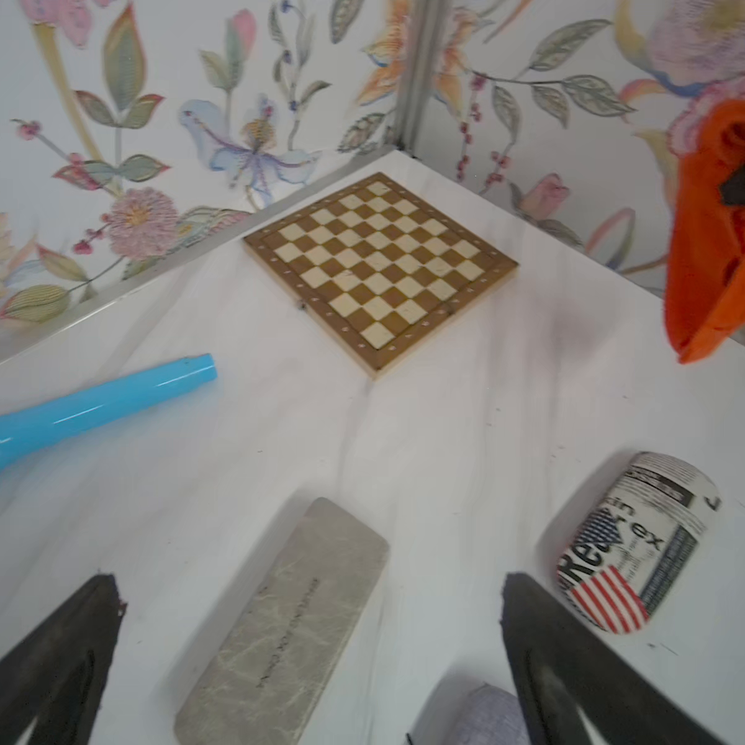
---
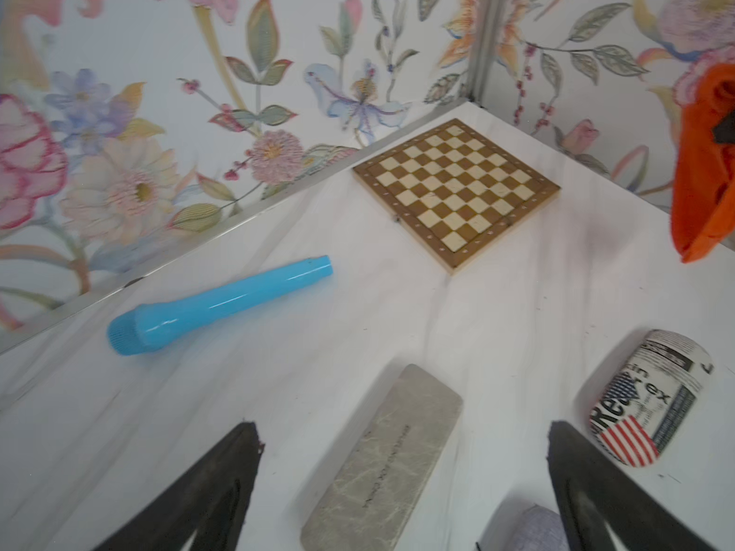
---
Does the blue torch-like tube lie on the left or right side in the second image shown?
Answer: left
